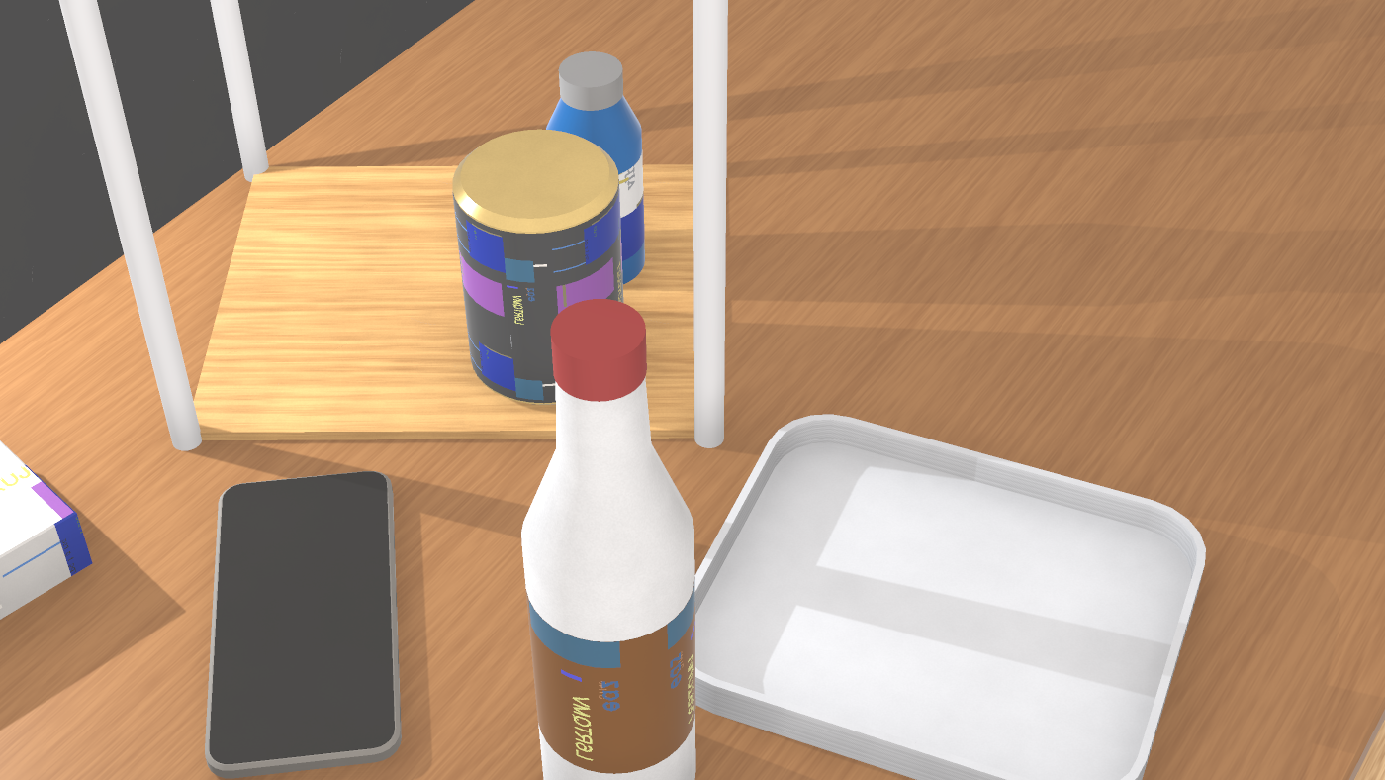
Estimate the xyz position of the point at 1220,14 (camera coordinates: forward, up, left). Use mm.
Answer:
(1181, 224, -315)

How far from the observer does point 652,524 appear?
2.164ft

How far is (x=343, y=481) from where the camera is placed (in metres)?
0.89

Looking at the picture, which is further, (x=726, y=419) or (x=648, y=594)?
(x=726, y=419)

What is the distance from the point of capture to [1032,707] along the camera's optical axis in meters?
0.80

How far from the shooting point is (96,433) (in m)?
0.92

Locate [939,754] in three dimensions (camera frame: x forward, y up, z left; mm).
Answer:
(763, -141, -95)

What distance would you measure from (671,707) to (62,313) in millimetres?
434

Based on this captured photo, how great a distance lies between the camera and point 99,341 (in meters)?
0.97

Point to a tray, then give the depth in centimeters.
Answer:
(943,609), 83.6 centimeters

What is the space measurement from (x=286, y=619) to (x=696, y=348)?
0.694ft

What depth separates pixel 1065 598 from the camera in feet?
2.76

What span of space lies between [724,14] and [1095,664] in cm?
30.4

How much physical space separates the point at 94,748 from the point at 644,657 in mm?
248

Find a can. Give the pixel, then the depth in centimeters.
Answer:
(532, 249), 85.8 centimeters

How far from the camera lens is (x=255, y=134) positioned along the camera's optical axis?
1.04 m

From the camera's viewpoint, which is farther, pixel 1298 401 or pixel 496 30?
pixel 496 30

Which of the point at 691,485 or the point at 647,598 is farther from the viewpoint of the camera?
the point at 691,485

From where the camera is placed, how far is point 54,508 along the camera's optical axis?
840 mm
